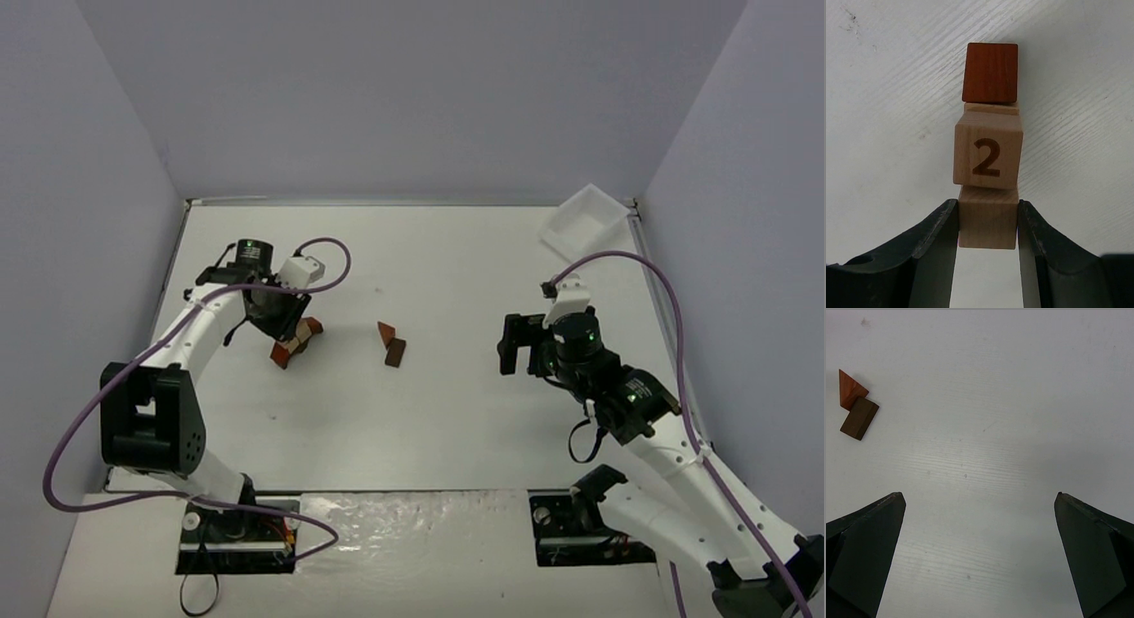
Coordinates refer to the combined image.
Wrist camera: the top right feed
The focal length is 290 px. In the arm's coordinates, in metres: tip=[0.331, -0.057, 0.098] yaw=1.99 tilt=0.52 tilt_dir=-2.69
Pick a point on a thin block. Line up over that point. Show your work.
Thin block: at (991, 107)
Going straight down, the gripper lands at: (989, 206)
Gap right in the image ≈ 0.001 m
Gap up in the image ≈ 0.049 m
Image right, in the arm's axes = (cos(yaw), sin(yaw)) = (cos(1.99), sin(1.99)) = (-0.407, 0.913)
Image up, in the arm's axes = (-sin(yaw), cos(yaw)) = (-0.913, -0.407)
Move = gap right × image right + gap up × image up = 0.001 × (-0.407, 0.913) + 0.049 × (-0.913, -0.407) = (-0.045, -0.019) m
Target = tip + move = (0.331, -0.057) + (-0.045, -0.019) = (0.286, -0.076) m
Length of the move = √((-0.045)² + (-0.019)²) = 0.049 m
Lined up before the move (within 0.02 m)? 0.049 ≥ 0.02, so no
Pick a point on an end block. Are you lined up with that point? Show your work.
End block: at (990, 73)
Going straight down, the gripper lands at: (989, 206)
Gap right in the image ≈ -0.001 m
Gap up in the image ≈ 0.065 m
Image right, in the arm's axes = (cos(yaw), sin(yaw)) = (cos(1.99), sin(1.99)) = (-0.407, 0.913)
Image up, in the arm's axes = (-sin(yaw), cos(yaw)) = (-0.913, -0.407)
Move = gap right × image right + gap up × image up = -0.001 × (-0.407, 0.913) + 0.065 × (-0.913, -0.407) = (-0.059, -0.027) m
Target = tip + move = (0.331, -0.057) + (-0.059, -0.027) = (0.272, -0.084) m
Length of the move = √((-0.059)² + (-0.027)²) = 0.065 m
Lined up (within 0.02 m)? 0.065 ≥ 0.02, so no
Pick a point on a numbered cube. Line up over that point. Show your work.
Numbered cube: at (987, 156)
Going straight down, the gripper lands at: (989, 206)
Gap right in the image ≈ 0.000 m
Gap up in the image ≈ 0.030 m
Image right, in the arm's axes = (cos(yaw), sin(yaw)) = (cos(1.99), sin(1.99)) = (-0.407, 0.913)
Image up, in the arm's axes = (-sin(yaw), cos(yaw)) = (-0.913, -0.407)
Move = gap right × image right + gap up × image up = 0.000 × (-0.407, 0.913) + 0.030 × (-0.913, -0.407) = (-0.027, -0.012) m
Target = tip + move = (0.331, -0.057) + (-0.027, -0.012) = (0.304, -0.069) m
Length of the move = √((-0.027)² + (-0.012)²) = 0.030 m
Lined up before the move (within 0.02 m)? 0.030 ≥ 0.02, so no
